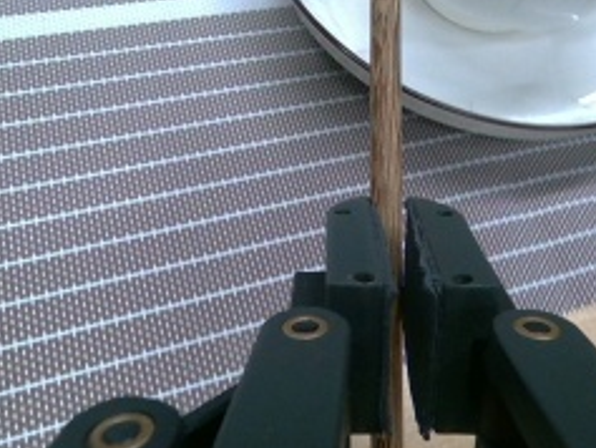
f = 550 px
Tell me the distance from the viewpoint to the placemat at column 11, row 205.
18.0 centimetres.
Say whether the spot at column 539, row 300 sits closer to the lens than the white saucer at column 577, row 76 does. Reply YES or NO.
YES.
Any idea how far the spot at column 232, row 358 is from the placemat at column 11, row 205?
8.5 centimetres.
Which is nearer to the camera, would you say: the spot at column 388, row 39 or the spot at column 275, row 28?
The spot at column 388, row 39.
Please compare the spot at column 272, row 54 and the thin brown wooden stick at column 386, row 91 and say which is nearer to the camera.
The thin brown wooden stick at column 386, row 91.
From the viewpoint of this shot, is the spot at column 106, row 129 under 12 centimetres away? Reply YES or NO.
NO.
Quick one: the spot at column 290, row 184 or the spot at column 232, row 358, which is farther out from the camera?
The spot at column 290, row 184.
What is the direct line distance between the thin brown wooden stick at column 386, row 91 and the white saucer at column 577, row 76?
13.9 centimetres.
